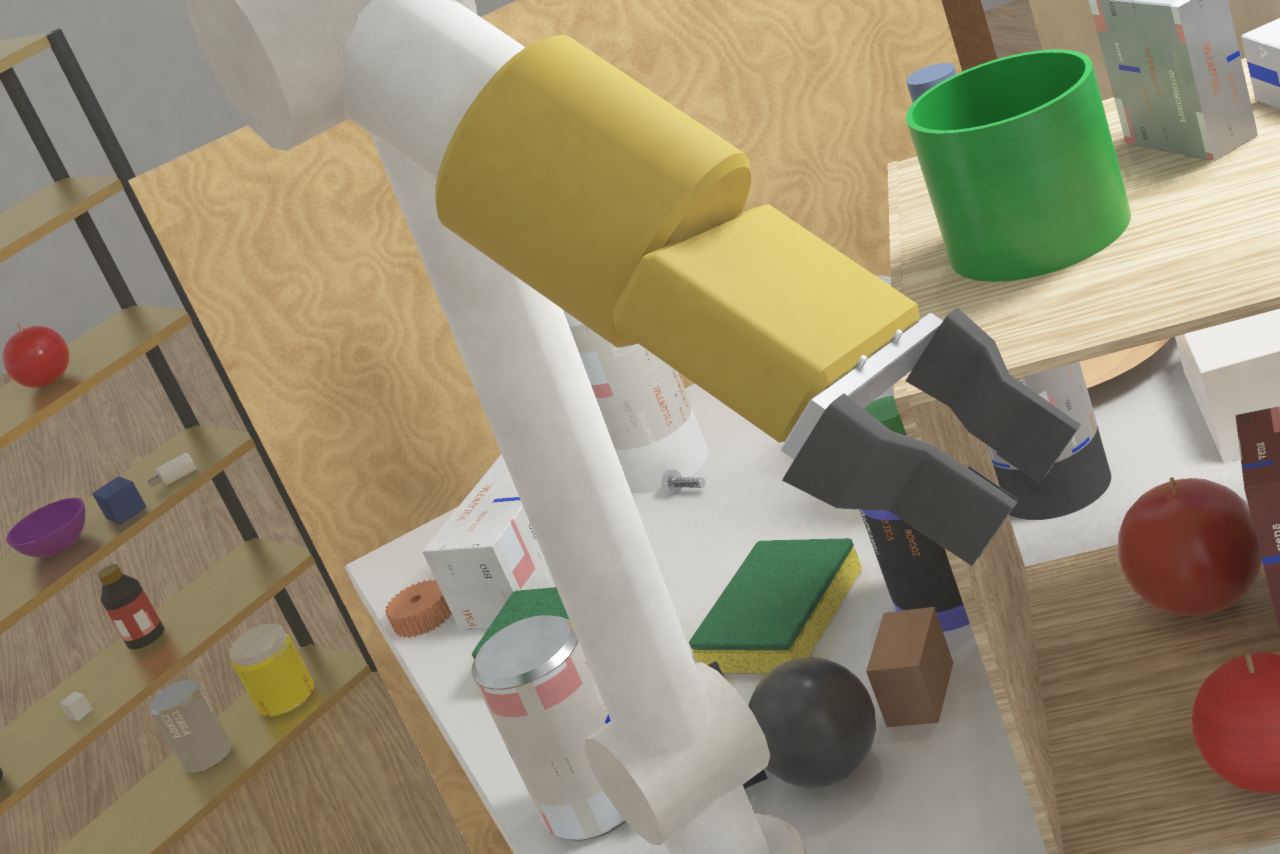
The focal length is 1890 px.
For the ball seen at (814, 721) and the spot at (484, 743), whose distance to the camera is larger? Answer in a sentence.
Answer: The spot at (484, 743) is the farther one.
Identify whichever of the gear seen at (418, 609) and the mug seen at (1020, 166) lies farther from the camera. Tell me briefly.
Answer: Probably the gear.
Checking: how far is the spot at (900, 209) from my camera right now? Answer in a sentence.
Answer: The spot at (900, 209) sits about 39.4 inches away.
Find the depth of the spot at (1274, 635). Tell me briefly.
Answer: Looks like 40.9 inches.
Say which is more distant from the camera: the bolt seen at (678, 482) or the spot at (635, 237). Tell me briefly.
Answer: The bolt seen at (678, 482).
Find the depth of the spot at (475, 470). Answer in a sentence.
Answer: I'd say 67.5 inches.
